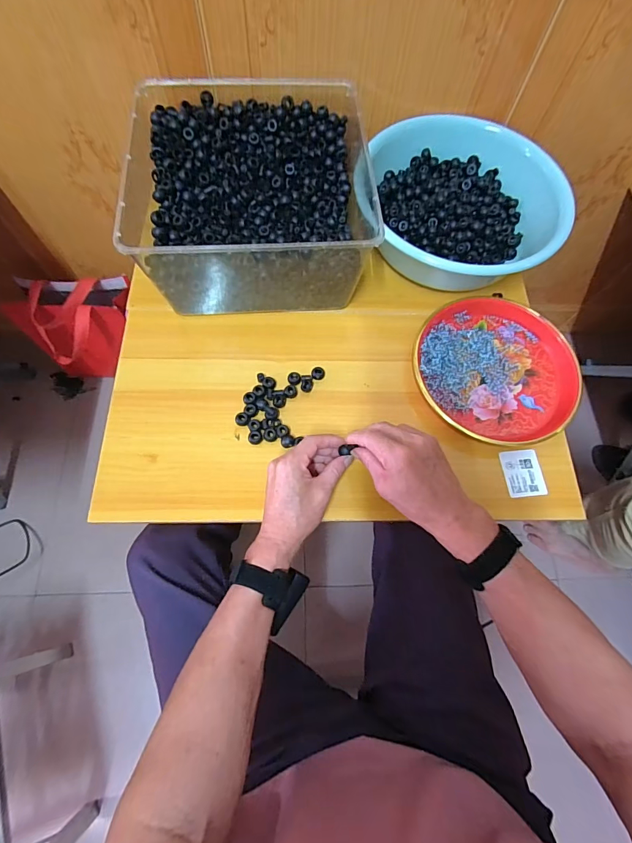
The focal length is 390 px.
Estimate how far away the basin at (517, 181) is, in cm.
59.0
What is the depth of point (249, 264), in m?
0.463
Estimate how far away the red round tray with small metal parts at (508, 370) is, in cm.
54.2
